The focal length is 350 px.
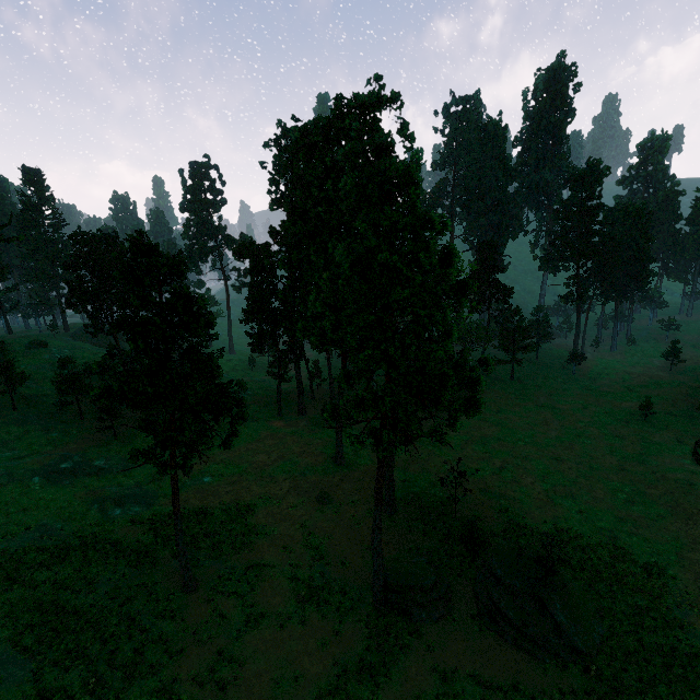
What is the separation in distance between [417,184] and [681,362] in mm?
75102

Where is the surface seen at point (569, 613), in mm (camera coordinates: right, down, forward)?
(14401, 17274, 22984)

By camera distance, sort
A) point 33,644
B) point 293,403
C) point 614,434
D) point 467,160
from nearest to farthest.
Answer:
point 33,644 < point 614,434 < point 293,403 < point 467,160

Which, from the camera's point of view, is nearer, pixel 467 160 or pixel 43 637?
pixel 43 637

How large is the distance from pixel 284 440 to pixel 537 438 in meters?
34.1

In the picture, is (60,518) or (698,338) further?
(698,338)

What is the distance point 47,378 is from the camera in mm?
55500

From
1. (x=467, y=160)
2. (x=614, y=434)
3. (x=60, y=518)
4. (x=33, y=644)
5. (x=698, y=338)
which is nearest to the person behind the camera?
(x=33, y=644)

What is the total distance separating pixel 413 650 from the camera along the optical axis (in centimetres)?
2211

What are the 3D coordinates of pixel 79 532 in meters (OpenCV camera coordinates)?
(-22.42, 15.08, 28.98)

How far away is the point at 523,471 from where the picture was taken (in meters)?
39.8

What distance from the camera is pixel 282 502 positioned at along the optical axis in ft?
116

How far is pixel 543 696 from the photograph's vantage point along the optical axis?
1972 cm

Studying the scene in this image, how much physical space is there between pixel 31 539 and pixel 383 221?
115ft

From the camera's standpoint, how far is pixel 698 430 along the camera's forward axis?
46.2 meters

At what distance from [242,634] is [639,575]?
29.2 meters

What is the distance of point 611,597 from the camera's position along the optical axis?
2484 cm

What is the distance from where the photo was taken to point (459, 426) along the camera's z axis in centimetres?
1873

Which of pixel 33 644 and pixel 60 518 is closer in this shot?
pixel 33 644

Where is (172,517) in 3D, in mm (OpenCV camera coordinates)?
(-16155, 15260, 31812)

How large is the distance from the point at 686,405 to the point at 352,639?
60880 mm

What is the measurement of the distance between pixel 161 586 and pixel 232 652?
7.52m

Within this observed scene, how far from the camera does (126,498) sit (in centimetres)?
3300
